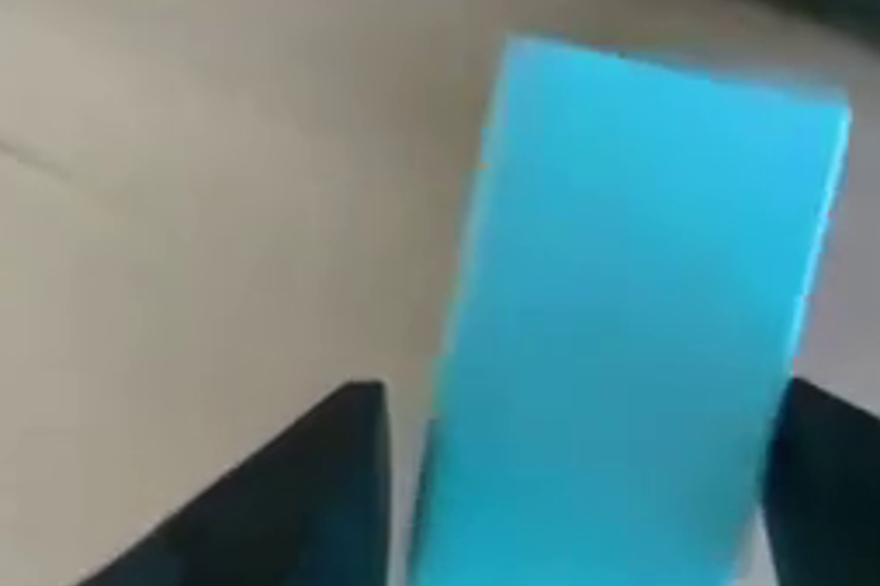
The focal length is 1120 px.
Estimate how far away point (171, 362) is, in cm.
13.3
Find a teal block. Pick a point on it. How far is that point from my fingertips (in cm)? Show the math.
Where the fingertips would meet: pixel (564, 448), depth: about 10.9 cm
Teal block: pixel (656, 185), depth: about 9.5 cm
Ahead = object depth - fingertip depth = 9.5 - 10.9 = -1.4 cm
Right of the fingertips: about 0.7 cm
Down from the fingertips: about -2.5 cm
Straight-line distance = sqrt(ahead^2 + right^2 + down^2) = sqrt((-1.4)^2 + 0.7^2 + (-2.5)^2) = 2.9 cm
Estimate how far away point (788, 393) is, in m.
0.102
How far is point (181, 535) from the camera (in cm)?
7.3
